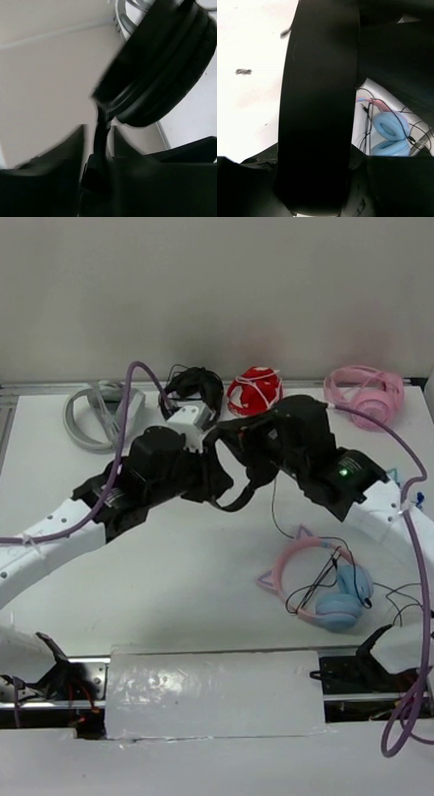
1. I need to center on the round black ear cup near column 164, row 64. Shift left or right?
Right.
